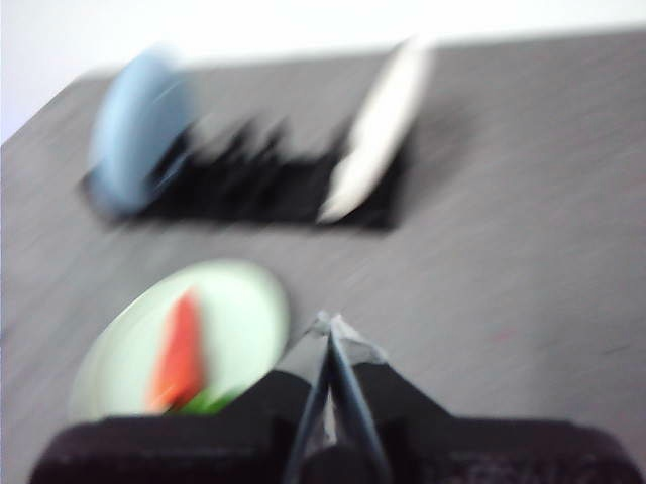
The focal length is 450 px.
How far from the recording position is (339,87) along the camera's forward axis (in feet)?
2.44

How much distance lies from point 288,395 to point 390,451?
2.5cm

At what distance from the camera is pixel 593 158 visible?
1.735 feet

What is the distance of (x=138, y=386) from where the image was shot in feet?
1.50

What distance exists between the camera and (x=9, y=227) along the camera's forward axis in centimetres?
68.6

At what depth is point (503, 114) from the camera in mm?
616

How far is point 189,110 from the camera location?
1.907 feet

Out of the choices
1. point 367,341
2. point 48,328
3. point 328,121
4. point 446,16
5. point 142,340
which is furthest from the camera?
point 446,16

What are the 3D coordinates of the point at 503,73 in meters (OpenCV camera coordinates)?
(0.255, -0.248, 0.677)

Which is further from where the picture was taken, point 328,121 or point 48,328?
point 328,121

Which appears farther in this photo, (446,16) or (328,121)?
(446,16)

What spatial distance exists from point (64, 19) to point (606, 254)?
39.89 inches

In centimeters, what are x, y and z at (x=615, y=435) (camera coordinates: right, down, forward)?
(21.2, 14.6, 34.0)

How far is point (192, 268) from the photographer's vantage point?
52.0 centimetres

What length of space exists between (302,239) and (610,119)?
1.341 ft

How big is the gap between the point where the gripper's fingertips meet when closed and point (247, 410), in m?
0.06

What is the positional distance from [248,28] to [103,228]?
44.7 cm

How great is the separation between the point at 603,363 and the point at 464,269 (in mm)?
144

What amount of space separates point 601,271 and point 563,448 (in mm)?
439

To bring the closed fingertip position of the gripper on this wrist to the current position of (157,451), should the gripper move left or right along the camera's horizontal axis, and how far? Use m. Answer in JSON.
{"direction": "left", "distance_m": 0.020}

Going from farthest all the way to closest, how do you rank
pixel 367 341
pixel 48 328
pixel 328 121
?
pixel 328 121
pixel 48 328
pixel 367 341

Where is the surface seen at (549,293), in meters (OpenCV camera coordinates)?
(0.204, 0.050, 0.427)

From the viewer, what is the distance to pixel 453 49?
747 millimetres

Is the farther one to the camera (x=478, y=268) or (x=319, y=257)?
(x=319, y=257)

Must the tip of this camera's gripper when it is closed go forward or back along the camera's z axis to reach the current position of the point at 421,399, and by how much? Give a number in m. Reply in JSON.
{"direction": "back", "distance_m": 0.047}

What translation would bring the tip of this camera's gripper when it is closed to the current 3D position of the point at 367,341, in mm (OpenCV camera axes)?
(36, 71, 303)

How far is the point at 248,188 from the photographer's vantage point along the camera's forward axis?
58.4 cm
